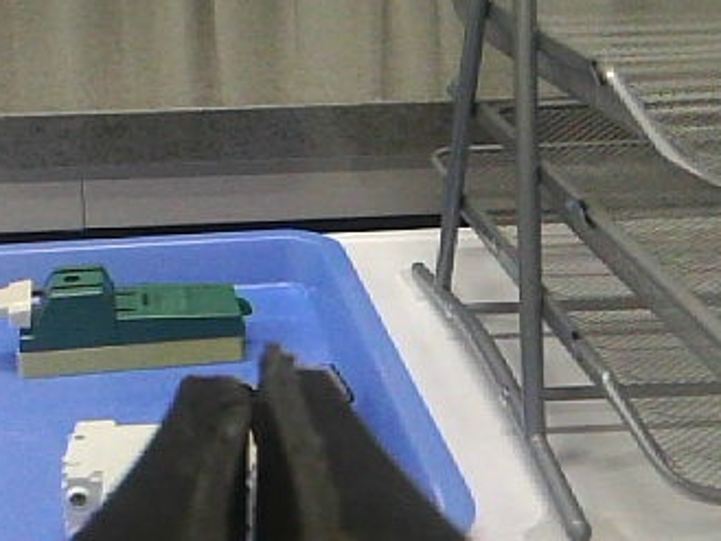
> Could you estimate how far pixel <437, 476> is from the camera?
0.445 m
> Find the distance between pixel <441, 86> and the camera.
0.787 m
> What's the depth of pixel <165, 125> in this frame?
0.720 m
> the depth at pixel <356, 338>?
0.563 m
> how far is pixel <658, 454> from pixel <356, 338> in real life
0.184 m
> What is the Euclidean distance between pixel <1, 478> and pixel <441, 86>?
0.443 m
